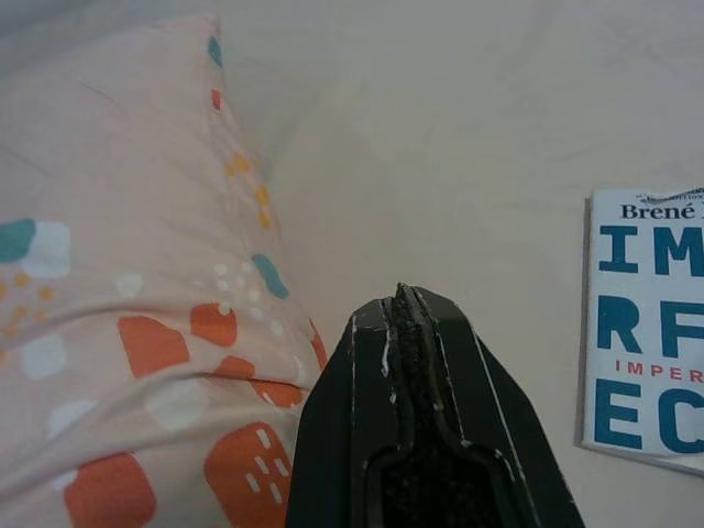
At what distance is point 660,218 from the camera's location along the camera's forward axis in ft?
1.04

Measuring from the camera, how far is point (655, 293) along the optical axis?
292 mm

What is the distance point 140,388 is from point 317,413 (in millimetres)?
136

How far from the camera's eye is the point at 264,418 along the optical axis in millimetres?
192

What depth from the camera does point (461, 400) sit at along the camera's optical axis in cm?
6.5

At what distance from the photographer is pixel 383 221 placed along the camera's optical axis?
0.36 metres

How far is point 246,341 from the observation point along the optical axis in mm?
206

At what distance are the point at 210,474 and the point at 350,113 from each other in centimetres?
35.1

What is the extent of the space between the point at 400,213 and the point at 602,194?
15.8 cm

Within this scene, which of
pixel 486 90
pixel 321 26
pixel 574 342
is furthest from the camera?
pixel 321 26

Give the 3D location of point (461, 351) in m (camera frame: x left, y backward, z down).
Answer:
(-0.017, -0.072, 0.014)

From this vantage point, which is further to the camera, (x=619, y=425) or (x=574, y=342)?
(x=574, y=342)

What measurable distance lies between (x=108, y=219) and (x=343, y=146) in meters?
0.24

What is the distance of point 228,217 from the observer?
0.26 meters

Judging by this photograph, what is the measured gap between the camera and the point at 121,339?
18.5 centimetres

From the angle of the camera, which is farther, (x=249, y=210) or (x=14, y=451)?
(x=249, y=210)

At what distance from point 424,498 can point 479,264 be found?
0.941 feet

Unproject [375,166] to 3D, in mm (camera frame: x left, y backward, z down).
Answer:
(-17, -393, -89)

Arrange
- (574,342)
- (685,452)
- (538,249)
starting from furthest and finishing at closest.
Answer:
(538,249) > (574,342) > (685,452)

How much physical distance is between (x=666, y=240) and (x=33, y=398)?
0.38 m

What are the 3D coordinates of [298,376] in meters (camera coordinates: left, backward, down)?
(0.028, -0.218, 0.054)

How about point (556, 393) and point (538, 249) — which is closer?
point (556, 393)

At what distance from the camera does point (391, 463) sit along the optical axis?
6.0 cm
